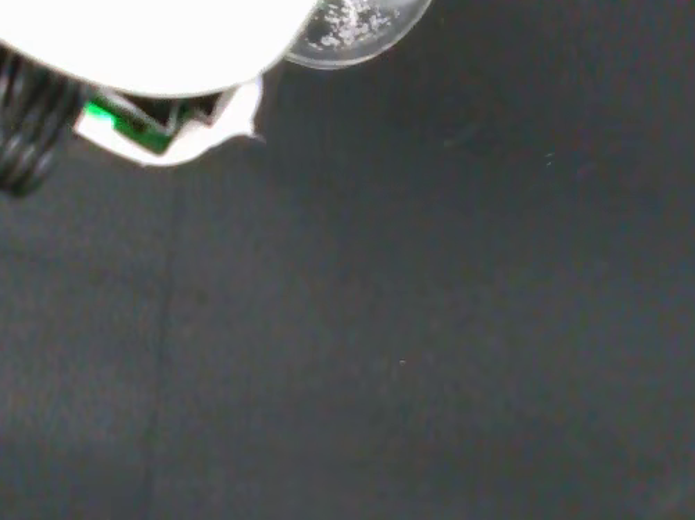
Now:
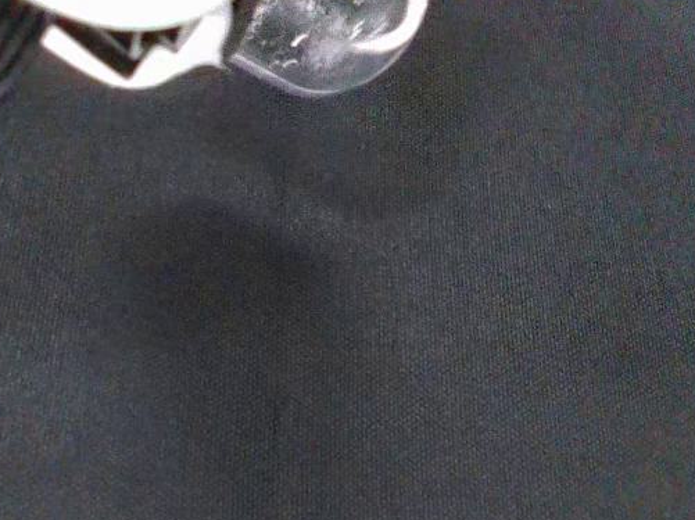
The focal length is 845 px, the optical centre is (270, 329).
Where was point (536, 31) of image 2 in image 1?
[304, 235]
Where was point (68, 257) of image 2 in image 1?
[58, 335]
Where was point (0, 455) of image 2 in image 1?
[23, 428]
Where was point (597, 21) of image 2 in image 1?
[337, 232]
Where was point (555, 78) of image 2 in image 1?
[311, 261]
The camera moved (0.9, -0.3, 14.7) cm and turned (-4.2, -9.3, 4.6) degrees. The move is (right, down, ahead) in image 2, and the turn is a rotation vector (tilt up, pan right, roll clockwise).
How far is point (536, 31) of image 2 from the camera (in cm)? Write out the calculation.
Same point in image 1: (304, 235)
Lens distortion: small
Corrected for the turn = (304, 235) rotated by (4.2, 9.3, -4.6) degrees = (434, 161)
Parallax in y = 161 − 31 = 130 px
Pixels from centre = 161 − 329 = -168 px
Depth = (focal length × move down − pixels from centre × move ahead) ÷ parallax = (845 × (-0.3) − (-168) × 14.7) ÷ 130 = (-253.5 − (-2469.6)) ÷ 130 = 2216.1 ÷ 130 = 17.0 cm
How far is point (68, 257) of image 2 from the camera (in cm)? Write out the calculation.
Same point in image 1: (58, 335)
Lens distortion: small
Corrected for the turn = (58, 335) rotated by (4.2, 9.3, -4.6) degrees = (198, 285)
Parallax in x = 198 − 68 = 130 px
Pixels from centre = 198 − 270 = -72 px
Depth = (focal length × move right − pixels from centre × move ahead) ÷ parallax = (845 × 0.9 − (-72) × 14.7) ÷ 130 = (760.5 − (-1058.4)) ÷ 130 = 1818.9 ÷ 130 = 14.0 cm
